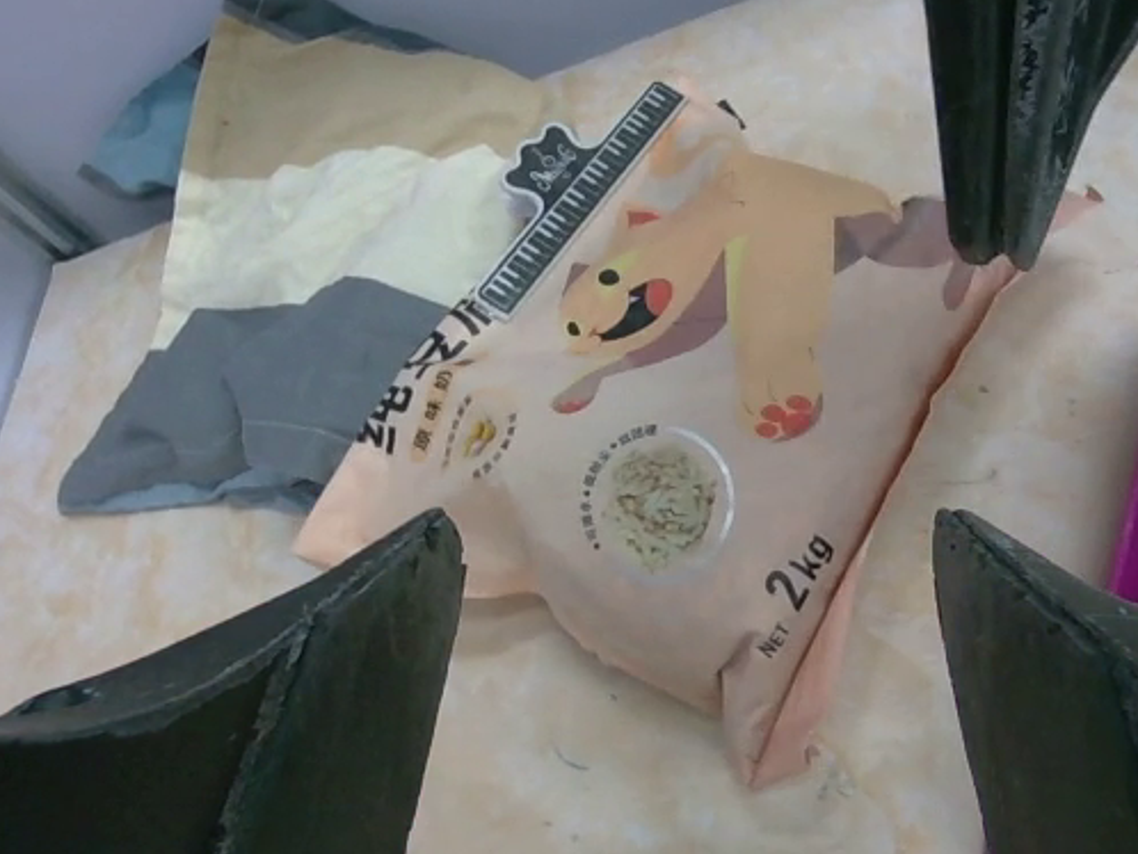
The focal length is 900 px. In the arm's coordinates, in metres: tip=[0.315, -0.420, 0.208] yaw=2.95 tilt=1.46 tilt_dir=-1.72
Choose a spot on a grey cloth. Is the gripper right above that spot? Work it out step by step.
Grey cloth: at (247, 409)
Spot straight below the gripper: (897, 771)
Gap right in the image ~ -0.253 m
Gap up in the image ~ 0.152 m
Image right, in the arm's axes = (cos(yaw), sin(yaw)) = (cos(2.95), sin(2.95)) = (-0.982, 0.190)
Image up, in the arm's axes = (-sin(yaw), cos(yaw)) = (-0.190, -0.982)
Move = gap right * image right + gap up * image up = -0.253 * (-0.982, 0.190) + 0.152 * (-0.190, -0.982) = (0.220, -0.197) m
New position = tip + move = (0.315, -0.420) + (0.220, -0.197) = (0.535, -0.617) m
Length of the move = sqrt(0.220**2 + (-0.197)**2) = 0.295 m
Lined up (within 0.02 m)? 0.295 >= 0.02, so no
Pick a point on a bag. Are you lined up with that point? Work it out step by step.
Bag: at (663, 419)
Spot straight below the gripper: (897, 771)
Gap right in the image ~ -0.052 m
Gap up in the image ~ 0.099 m
Image right, in the arm's axes = (cos(yaw), sin(yaw)) = (cos(2.95), sin(2.95)) = (-0.982, 0.190)
Image up, in the arm's axes = (-sin(yaw), cos(yaw)) = (-0.190, -0.982)
Move = gap right * image right + gap up * image up = -0.052 * (-0.982, 0.190) + 0.099 * (-0.190, -0.982) = (0.032, -0.107) m
New position = tip + move = (0.315, -0.420) + (0.032, -0.107) = (0.347, -0.527) m
Length of the move = sqrt(0.032**2 + (-0.107)**2) = 0.112 m
Lined up (within 0.02 m)? 0.112 >= 0.02, so no
